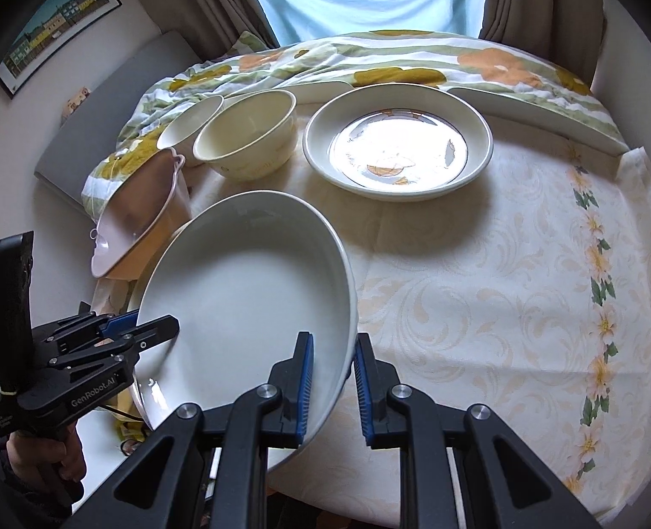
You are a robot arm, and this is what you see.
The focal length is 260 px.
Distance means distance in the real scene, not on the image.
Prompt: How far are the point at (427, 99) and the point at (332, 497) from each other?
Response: approximately 37.6 centimetres

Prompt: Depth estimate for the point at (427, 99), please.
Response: approximately 23.3 centimetres

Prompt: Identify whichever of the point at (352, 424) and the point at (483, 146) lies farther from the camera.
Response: the point at (483, 146)

